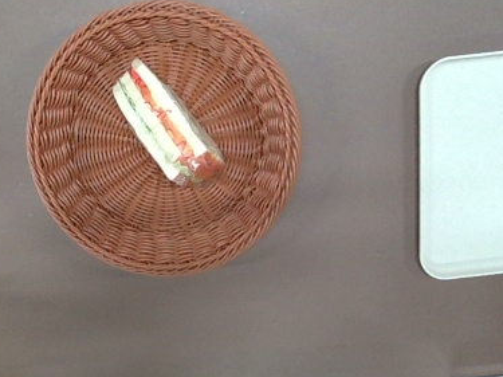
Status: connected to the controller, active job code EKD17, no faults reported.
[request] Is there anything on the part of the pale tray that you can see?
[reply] No, the part of the tray I can see is empty.
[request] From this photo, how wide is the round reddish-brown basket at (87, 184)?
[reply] ~28.9 cm.
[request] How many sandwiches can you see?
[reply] I can see one sandwich.
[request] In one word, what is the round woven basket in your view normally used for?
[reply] Holding
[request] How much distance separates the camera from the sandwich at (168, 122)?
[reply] ~49.9 cm.
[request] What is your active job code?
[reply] My active job code is EKD17.
